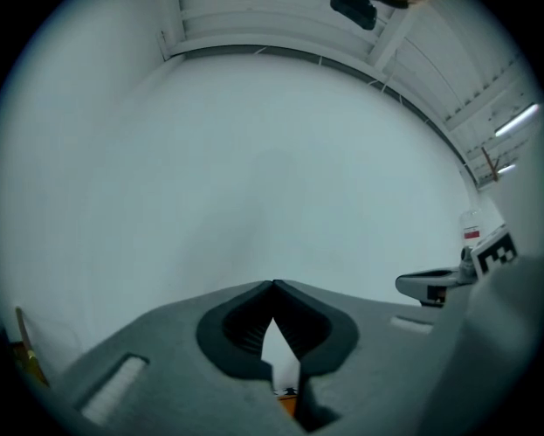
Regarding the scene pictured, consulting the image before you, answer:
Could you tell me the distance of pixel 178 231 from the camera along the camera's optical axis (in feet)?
1.101

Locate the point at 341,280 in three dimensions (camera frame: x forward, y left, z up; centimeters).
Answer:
(36.4, -22.0, -19.6)

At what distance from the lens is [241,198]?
0.382 m

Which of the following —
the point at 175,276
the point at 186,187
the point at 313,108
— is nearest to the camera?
the point at 175,276

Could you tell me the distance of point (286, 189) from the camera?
0.408 metres

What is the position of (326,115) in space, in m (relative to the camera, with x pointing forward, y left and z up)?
(0.537, -0.273, 0.516)

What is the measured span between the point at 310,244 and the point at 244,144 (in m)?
0.405

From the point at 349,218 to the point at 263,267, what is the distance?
0.329 m

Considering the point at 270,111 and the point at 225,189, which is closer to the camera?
the point at 225,189

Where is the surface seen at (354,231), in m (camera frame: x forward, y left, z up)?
(0.407, -0.284, -0.045)

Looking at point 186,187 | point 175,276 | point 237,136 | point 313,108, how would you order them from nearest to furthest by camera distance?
point 175,276, point 186,187, point 237,136, point 313,108

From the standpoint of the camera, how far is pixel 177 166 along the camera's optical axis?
0.378 metres

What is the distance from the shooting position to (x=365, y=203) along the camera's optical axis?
439 mm

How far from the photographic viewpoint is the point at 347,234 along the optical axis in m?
0.400

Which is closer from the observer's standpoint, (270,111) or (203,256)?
(203,256)

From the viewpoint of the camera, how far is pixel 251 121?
0.462 meters

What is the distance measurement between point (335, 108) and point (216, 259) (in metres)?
0.921

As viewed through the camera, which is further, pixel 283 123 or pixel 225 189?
pixel 283 123

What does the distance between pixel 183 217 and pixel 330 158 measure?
0.554m

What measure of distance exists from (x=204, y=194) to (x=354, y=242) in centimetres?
50.4

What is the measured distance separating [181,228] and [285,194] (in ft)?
1.077

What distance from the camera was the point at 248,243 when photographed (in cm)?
35.6

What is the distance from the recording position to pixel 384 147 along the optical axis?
21.78 inches
